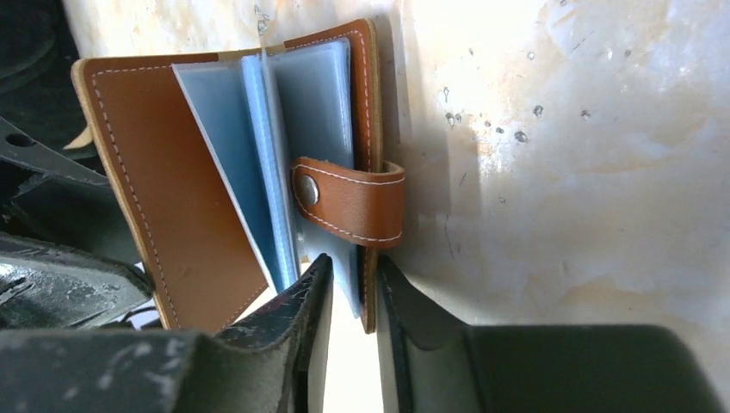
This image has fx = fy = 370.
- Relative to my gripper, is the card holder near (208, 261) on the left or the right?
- Left
